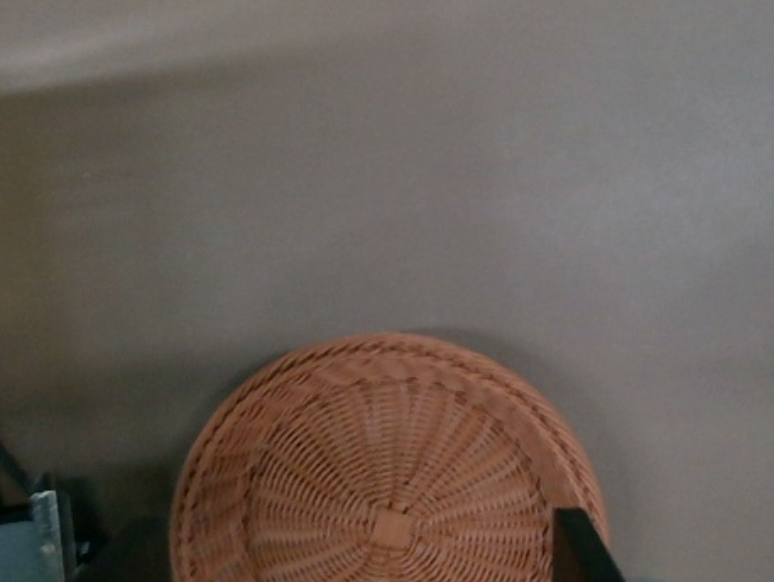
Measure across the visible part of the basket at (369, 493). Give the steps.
Physical size ≈ 28.3 cm
Edge pixels: (173, 515), (604, 515)
Apparent size = 604 − 173 = 431 px
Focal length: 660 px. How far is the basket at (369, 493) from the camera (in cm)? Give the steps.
Depth = focal length × physical size ÷ apparent size = 660 × 28.3 ÷ 431 = 43.3 cm
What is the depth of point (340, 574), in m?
0.477
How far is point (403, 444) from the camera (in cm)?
46.8
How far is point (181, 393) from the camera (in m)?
0.482
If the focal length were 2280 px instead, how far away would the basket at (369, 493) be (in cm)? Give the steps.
Depth = focal length × physical size ÷ apparent size = 2280 × 28.3 ÷ 431 = 149.7 cm
